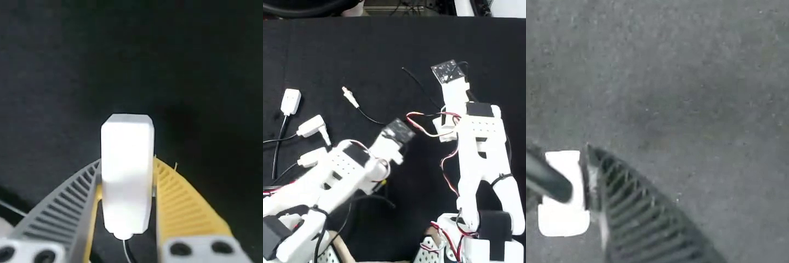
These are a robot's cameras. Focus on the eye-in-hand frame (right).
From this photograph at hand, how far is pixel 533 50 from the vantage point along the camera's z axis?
6.36 inches

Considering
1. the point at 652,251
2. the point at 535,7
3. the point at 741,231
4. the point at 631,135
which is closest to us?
the point at 652,251

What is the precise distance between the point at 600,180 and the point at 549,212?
0.057 feet

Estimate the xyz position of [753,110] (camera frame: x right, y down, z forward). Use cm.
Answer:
(3.9, -0.9, 19.0)

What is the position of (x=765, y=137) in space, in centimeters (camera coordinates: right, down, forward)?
(4.5, 0.2, 19.4)

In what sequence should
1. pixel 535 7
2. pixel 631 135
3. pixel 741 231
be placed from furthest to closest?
1. pixel 741 231
2. pixel 631 135
3. pixel 535 7

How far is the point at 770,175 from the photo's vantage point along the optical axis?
200mm

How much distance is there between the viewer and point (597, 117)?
0.175 m

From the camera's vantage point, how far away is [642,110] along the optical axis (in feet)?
0.586

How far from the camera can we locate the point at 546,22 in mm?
160

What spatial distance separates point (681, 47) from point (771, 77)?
0.041m

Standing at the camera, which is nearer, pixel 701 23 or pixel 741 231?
pixel 701 23

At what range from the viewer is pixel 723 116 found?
187mm

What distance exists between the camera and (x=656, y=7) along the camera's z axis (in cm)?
16.9

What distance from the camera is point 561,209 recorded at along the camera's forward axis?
0.118 meters

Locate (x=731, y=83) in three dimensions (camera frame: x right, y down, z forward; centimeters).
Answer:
(3.0, -2.0, 18.4)

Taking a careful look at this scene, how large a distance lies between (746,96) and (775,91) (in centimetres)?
1.2

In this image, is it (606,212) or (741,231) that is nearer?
(606,212)

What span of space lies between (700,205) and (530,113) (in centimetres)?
8.3

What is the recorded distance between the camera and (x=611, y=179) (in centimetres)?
11.5

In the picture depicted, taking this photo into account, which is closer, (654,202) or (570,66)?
(654,202)

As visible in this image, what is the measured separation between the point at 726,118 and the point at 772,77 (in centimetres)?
2.5

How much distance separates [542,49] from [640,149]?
2.28 inches
